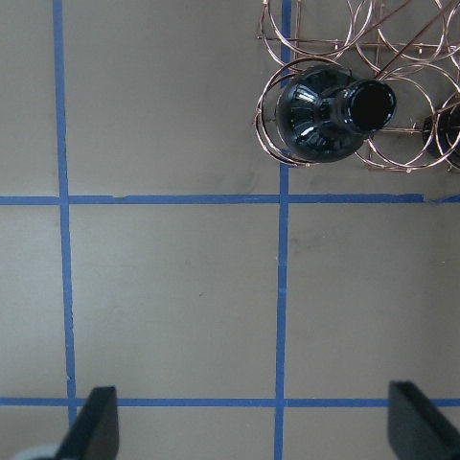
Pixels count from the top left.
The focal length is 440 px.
Straight-line range from the fingertips to the bottle at (x=331, y=110): 19.0 cm.
